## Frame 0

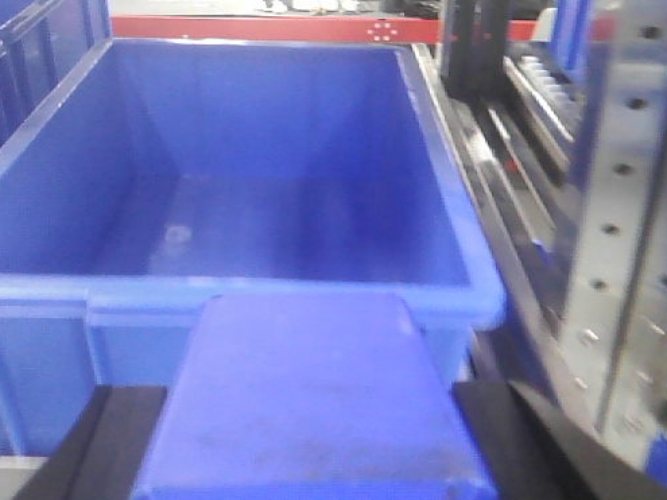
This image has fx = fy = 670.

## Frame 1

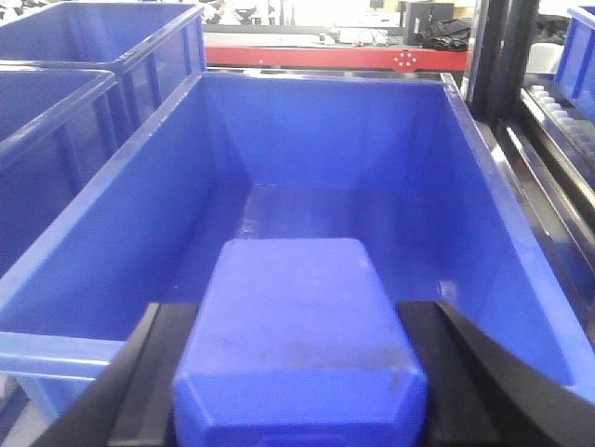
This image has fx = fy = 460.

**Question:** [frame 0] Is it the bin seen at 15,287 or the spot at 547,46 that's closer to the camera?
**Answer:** the bin seen at 15,287

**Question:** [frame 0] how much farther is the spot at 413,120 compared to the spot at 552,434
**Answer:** roughly 516 millimetres

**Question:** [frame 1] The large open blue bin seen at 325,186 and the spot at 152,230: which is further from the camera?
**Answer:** the large open blue bin seen at 325,186

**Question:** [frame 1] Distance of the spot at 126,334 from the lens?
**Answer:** roughly 434 millimetres

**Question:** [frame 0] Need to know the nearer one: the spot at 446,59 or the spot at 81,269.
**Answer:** the spot at 81,269

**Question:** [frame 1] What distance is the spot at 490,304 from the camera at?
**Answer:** roughly 375 millimetres

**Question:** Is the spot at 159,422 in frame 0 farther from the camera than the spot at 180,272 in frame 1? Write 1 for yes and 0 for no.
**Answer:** 0

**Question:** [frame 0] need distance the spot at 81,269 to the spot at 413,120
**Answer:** roughly 351 millimetres

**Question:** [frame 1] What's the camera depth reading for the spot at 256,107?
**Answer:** roughly 663 millimetres

